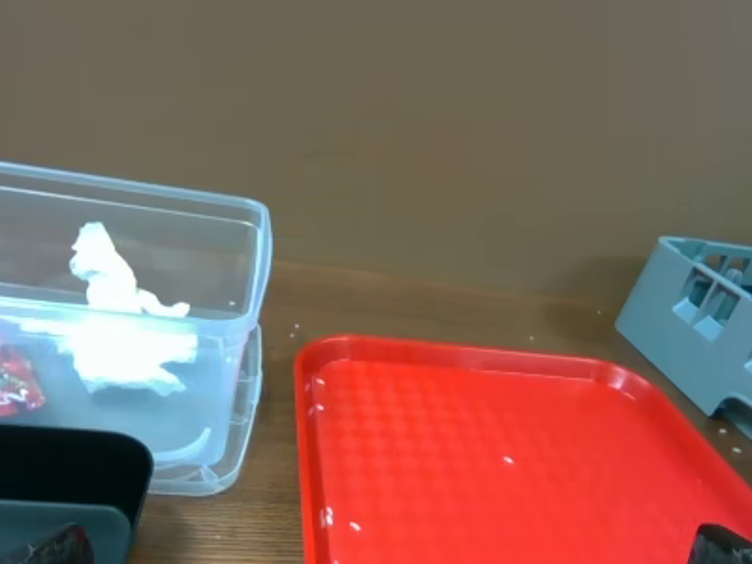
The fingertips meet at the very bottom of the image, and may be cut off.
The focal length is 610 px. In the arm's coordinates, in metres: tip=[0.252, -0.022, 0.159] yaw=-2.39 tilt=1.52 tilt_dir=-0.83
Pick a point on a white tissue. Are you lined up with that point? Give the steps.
White tissue: at (121, 354)
Where the gripper would land, going straight down: below the image
Gap right in the image ≈ -0.109 m
Gap up in the image ≈ 0.176 m
Image right, in the arm's axes = (cos(yaw), sin(yaw)) = (cos(-2.39), sin(-2.39)) = (-0.731, -0.683)
Image up, in the arm's axes = (-sin(yaw), cos(yaw)) = (0.683, -0.731)
Move = gap right × image right + gap up × image up = -0.109 × (-0.731, -0.683) + 0.176 × (0.683, -0.731) = (0.200, -0.054) m
New position = tip + move = (0.252, -0.022) + (0.200, -0.054) = (0.452, -0.076) m
Distance to move = √(0.200² + (-0.054)²) = 0.207 m
Lined up (within 0.02 m)? 0.207 ≥ 0.02, so no
